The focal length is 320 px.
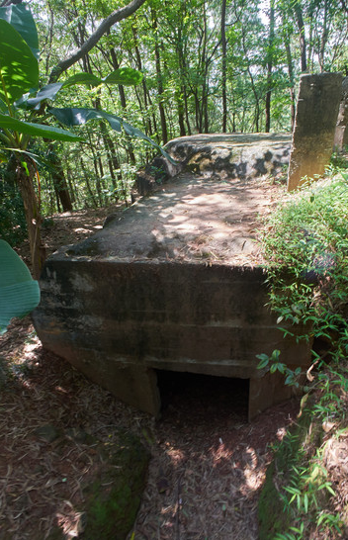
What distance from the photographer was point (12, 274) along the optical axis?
1827mm

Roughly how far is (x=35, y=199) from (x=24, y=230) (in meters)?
2.25

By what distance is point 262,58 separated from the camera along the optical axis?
10961mm

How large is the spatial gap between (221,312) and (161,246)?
82 cm

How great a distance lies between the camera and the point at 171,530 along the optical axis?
2.55 meters

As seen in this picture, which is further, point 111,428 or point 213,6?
point 213,6

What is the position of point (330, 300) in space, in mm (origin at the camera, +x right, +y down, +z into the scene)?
(1134, 212, 2274)

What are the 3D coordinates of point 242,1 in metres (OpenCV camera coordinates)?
(2.33, -9.01, 10.50)

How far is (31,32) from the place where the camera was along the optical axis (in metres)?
2.66

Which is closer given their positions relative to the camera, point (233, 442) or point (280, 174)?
point (233, 442)

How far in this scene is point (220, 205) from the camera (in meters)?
3.97

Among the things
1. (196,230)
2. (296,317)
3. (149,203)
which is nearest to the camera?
(296,317)

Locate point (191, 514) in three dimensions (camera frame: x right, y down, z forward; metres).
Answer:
(0.15, 1.93, 2.62)

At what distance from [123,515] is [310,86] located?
164 inches

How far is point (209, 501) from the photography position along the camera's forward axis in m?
2.65

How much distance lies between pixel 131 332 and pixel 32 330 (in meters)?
1.31

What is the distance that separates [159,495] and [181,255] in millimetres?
2008

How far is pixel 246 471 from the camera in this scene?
274cm

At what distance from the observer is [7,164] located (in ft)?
14.0

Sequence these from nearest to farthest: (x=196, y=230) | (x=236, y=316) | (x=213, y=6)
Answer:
(x=236, y=316) → (x=196, y=230) → (x=213, y=6)

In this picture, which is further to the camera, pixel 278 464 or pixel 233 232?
pixel 233 232

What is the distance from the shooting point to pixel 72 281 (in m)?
2.98

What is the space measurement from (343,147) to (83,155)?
5.75 meters
